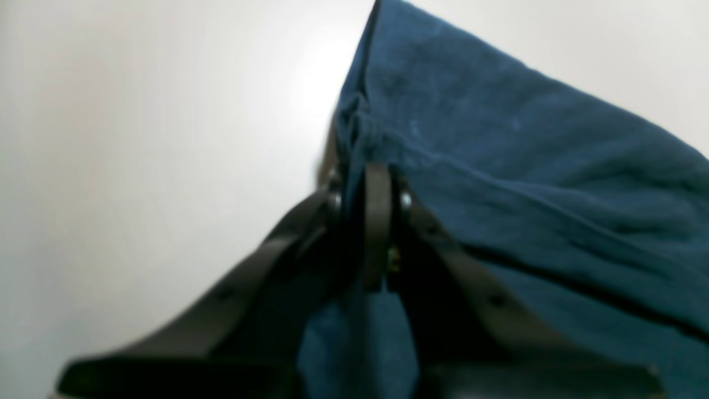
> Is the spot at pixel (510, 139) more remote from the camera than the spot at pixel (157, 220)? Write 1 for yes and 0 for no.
1
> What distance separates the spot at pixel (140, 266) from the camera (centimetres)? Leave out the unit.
12.0
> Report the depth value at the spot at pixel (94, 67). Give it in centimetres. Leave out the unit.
12.7
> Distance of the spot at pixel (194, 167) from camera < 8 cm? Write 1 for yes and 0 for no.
0
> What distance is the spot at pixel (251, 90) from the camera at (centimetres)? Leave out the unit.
13.6
